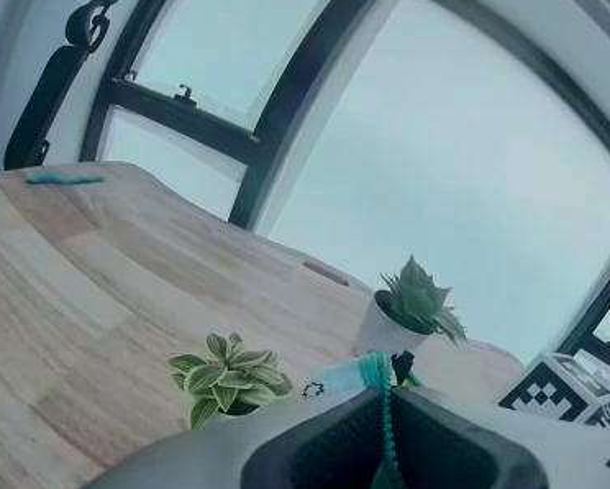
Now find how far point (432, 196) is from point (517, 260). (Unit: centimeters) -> 48 cm
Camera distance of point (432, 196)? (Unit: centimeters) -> 82 cm
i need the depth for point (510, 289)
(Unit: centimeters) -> 80 cm
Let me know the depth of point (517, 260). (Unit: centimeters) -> 77 cm
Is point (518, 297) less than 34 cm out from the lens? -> no
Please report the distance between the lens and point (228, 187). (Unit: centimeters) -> 95 cm
